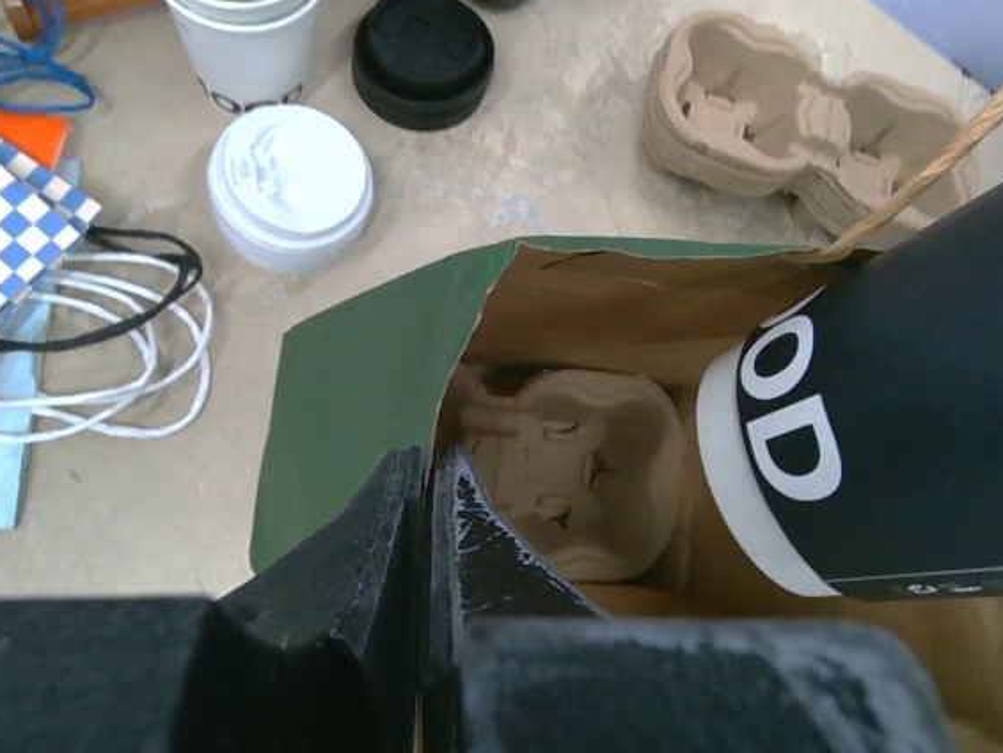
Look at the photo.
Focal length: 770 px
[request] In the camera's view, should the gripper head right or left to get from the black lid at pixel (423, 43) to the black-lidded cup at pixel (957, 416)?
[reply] right
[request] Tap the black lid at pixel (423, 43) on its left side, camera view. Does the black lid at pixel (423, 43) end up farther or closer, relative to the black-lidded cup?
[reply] closer
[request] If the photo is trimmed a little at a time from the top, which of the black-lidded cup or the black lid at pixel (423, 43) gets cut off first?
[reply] the black lid
